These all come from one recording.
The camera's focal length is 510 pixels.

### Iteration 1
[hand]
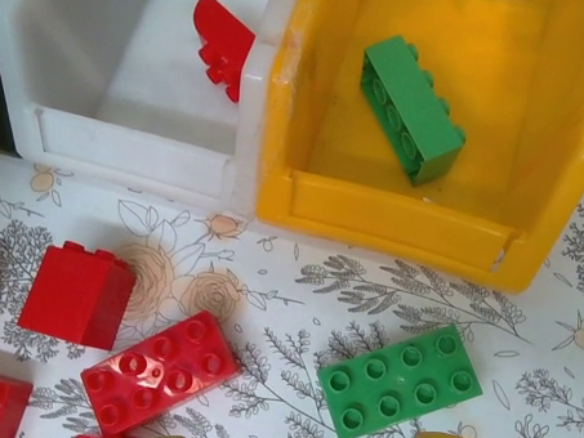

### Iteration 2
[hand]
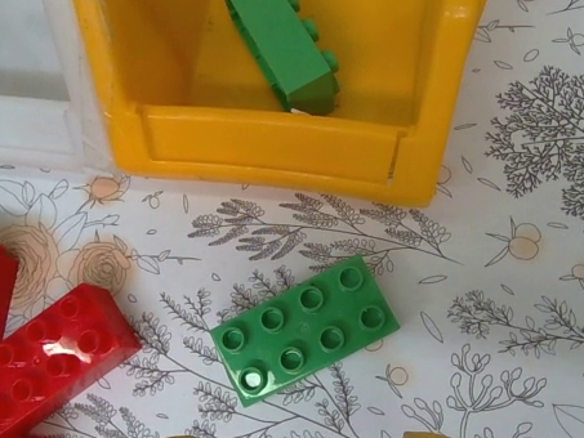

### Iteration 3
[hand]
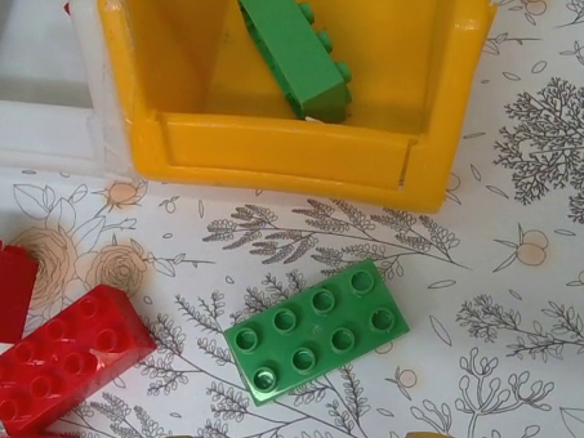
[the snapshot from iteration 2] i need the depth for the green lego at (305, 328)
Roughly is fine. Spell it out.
Eighteen centimetres
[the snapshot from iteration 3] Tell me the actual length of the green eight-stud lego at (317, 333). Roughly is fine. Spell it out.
Six centimetres
